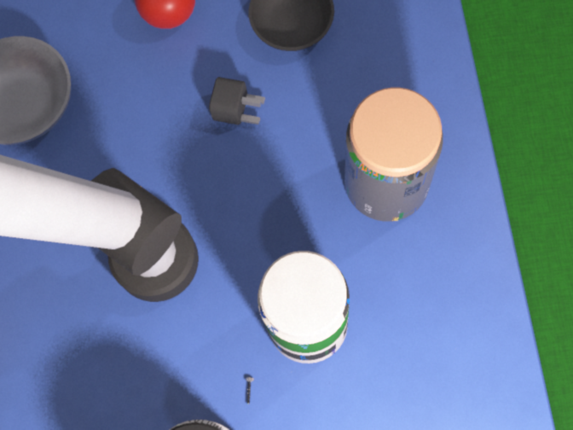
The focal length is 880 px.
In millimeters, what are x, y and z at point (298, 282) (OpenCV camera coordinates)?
(9, 53, 683)

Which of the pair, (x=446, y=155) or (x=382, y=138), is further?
(x=446, y=155)

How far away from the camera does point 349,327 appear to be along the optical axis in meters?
0.811

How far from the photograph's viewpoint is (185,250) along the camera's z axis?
0.804 m

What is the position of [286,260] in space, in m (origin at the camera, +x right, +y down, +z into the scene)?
(0.000, 0.036, 0.689)

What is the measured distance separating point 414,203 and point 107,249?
281 mm

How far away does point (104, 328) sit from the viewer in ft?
2.698

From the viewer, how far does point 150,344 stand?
816 mm

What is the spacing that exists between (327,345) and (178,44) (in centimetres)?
36.3

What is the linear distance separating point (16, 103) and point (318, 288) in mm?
401

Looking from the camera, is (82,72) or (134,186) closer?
(134,186)

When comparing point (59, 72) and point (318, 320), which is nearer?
point (318, 320)

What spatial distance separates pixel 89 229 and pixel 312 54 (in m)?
0.377

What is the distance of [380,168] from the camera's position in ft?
2.336

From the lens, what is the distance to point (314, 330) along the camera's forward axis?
2.203 feet

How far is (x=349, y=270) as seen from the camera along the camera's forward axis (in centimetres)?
82.6

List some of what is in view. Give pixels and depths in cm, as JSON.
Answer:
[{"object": "bowl", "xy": [13, 90], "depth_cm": 89.5}, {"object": "plug", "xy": [233, 101], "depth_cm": 84.3}, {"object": "jar", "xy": [304, 306], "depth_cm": 67.7}]

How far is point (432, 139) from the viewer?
28.16 inches
